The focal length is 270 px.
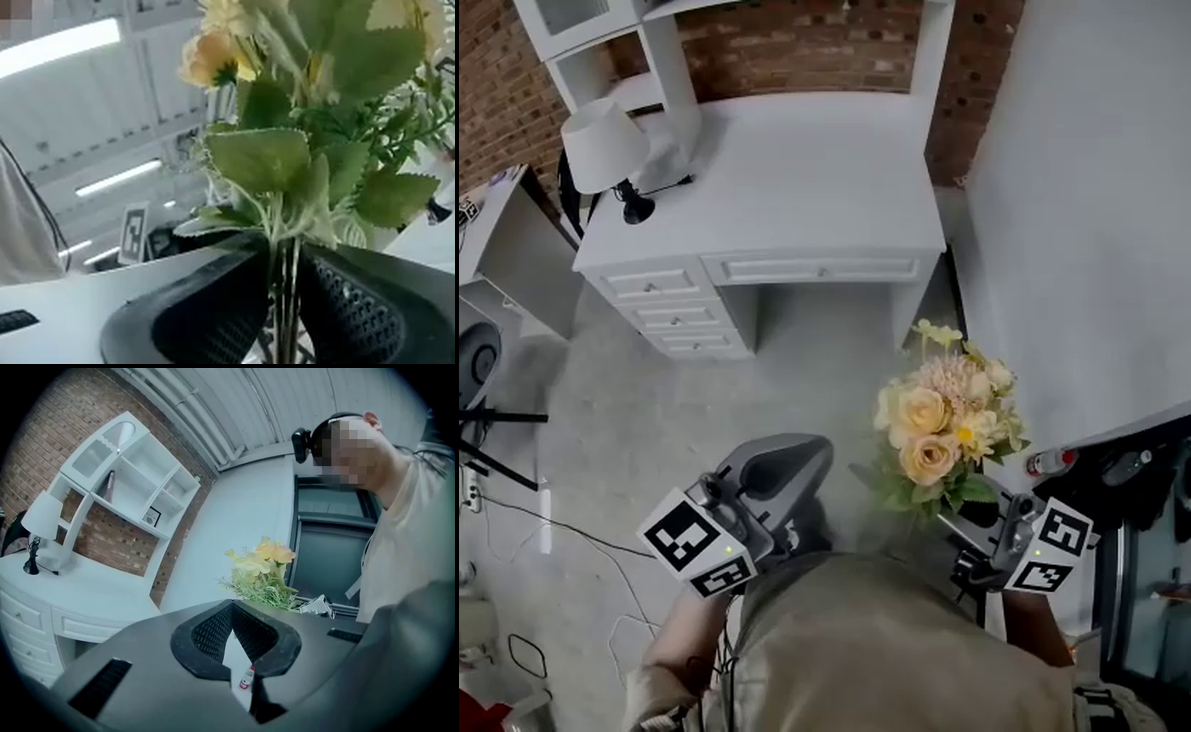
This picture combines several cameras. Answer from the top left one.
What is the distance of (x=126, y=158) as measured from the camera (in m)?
3.81

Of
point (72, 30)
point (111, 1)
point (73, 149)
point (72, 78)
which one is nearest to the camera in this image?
point (72, 30)

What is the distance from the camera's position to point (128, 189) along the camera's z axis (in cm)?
424.1

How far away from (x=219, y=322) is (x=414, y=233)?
3.436 ft

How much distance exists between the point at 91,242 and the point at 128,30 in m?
3.78

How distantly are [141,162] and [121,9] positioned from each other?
2.55m

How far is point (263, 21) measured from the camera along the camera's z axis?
95 millimetres

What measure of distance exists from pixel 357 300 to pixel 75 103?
123.16 inches

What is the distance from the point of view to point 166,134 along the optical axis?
371.7cm

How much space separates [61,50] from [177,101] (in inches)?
77.76

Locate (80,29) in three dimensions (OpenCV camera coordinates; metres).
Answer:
(-0.926, -0.854, 1.405)

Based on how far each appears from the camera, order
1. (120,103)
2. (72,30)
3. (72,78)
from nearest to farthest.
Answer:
(72,30) < (72,78) < (120,103)

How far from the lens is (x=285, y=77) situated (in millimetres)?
101

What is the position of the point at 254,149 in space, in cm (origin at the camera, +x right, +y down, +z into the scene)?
(1.0, -1.2, 10.1)

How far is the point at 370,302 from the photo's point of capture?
0.07 meters

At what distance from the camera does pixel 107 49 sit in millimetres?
2135

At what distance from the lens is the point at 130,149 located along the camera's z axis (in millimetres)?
3618

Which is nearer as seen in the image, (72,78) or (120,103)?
(72,78)

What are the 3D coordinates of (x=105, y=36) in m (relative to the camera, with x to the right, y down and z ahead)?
(-0.818, -0.878, 1.535)

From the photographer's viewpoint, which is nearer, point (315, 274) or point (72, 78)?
point (315, 274)

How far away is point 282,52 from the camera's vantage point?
98 mm

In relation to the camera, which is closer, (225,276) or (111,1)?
(225,276)

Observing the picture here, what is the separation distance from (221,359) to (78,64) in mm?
2683
